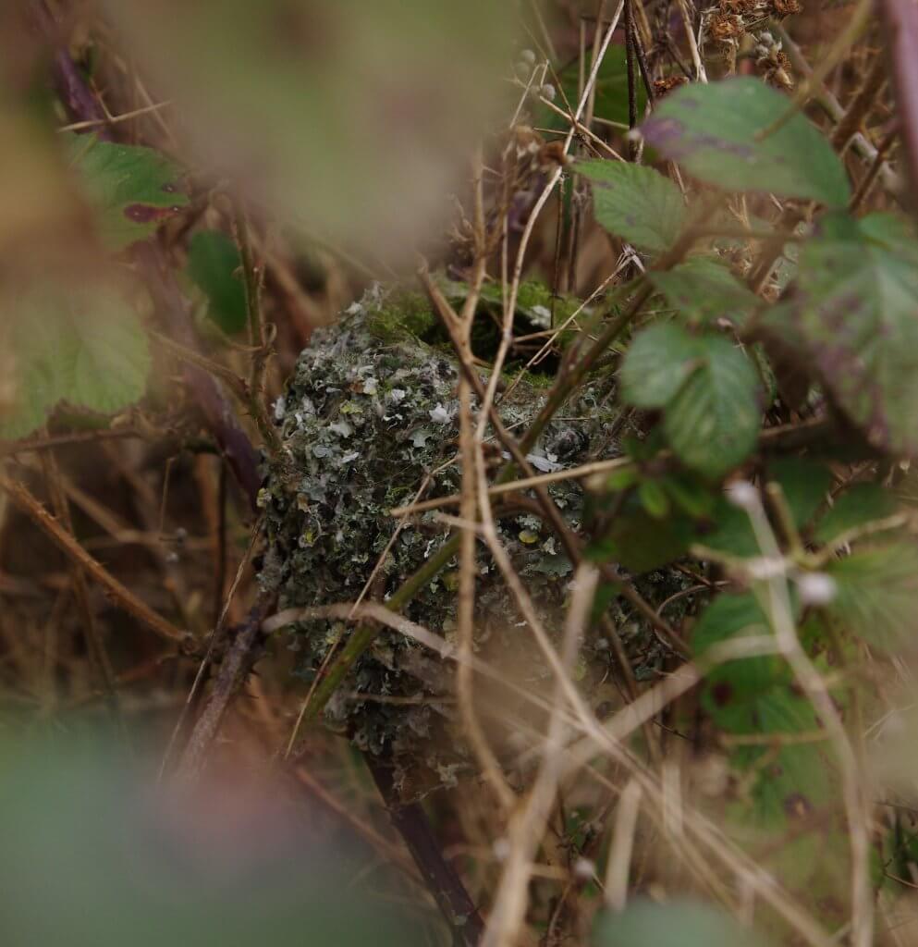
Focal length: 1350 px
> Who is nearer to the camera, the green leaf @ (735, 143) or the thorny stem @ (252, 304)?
green leaf
